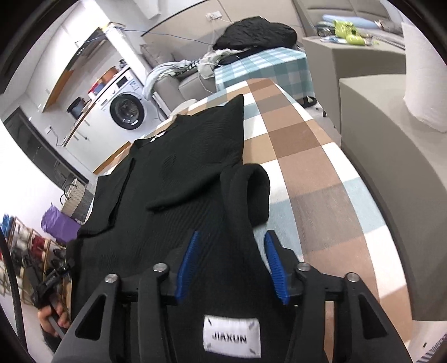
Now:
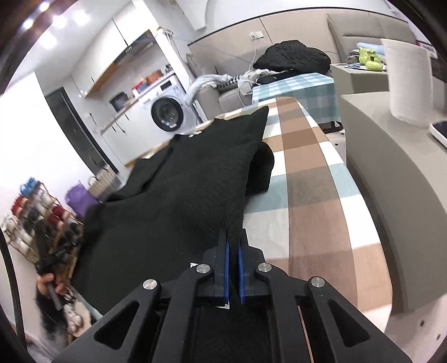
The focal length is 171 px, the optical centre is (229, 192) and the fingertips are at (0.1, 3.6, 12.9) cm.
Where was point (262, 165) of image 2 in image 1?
[258, 186]
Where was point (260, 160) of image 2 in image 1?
[255, 182]
